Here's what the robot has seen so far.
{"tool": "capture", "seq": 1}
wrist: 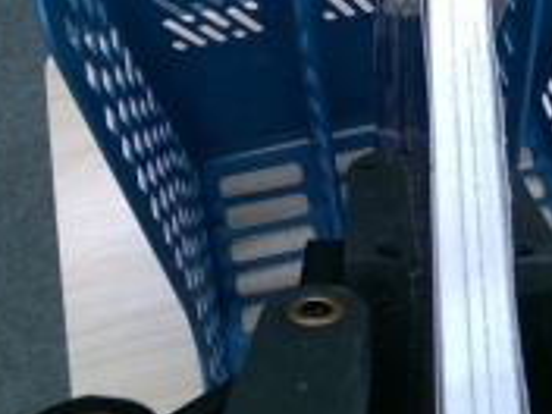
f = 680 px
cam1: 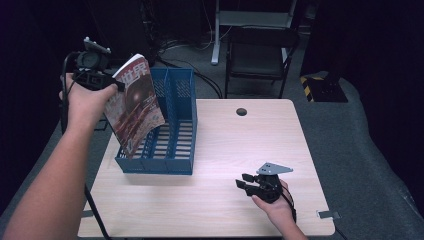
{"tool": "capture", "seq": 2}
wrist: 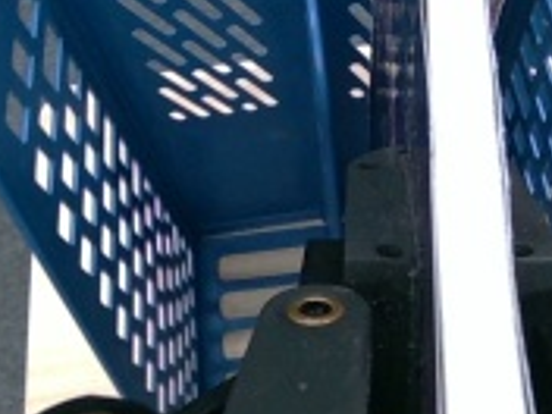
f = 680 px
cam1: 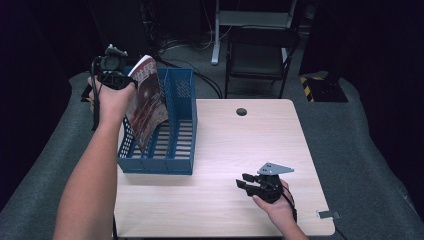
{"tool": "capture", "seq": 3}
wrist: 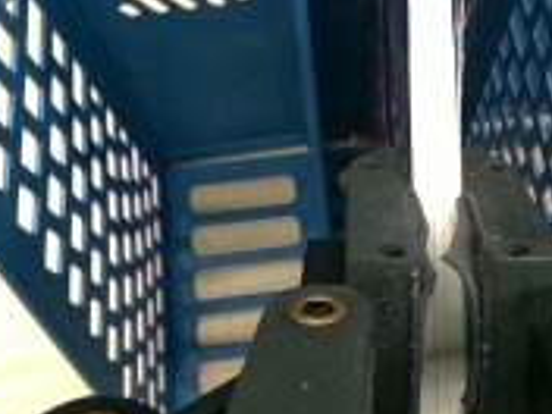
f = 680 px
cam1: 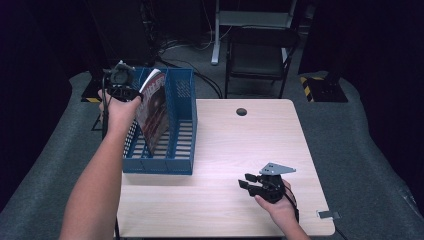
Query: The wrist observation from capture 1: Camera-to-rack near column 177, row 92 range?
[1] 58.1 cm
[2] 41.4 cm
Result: [2]
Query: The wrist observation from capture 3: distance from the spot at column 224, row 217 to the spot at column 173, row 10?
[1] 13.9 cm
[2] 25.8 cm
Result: [1]
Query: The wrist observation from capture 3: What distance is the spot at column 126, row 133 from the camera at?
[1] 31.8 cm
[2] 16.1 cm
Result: [1]
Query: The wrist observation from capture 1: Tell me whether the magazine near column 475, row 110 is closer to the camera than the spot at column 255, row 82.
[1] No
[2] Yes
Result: [2]
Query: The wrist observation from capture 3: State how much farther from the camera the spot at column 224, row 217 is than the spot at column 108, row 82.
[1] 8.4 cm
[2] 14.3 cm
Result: [1]
